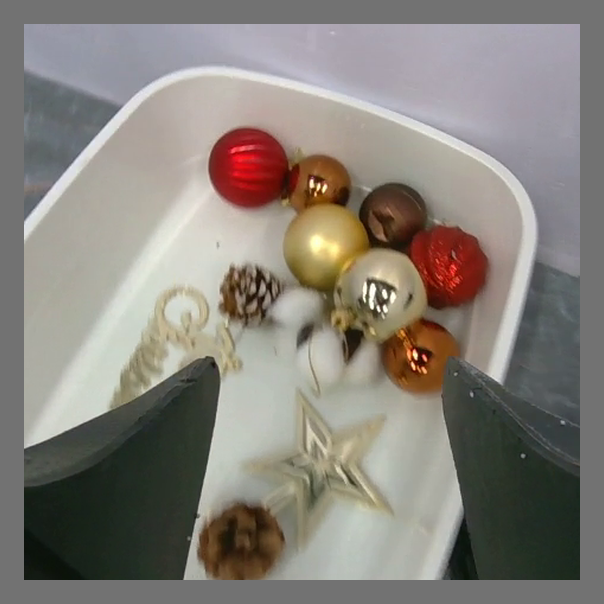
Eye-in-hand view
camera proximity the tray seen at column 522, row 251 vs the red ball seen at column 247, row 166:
tray
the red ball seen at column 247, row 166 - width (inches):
2.2
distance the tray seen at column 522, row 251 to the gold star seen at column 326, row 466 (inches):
6.8
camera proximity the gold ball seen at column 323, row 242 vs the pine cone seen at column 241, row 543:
pine cone
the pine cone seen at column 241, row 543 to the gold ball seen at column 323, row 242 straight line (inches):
7.1
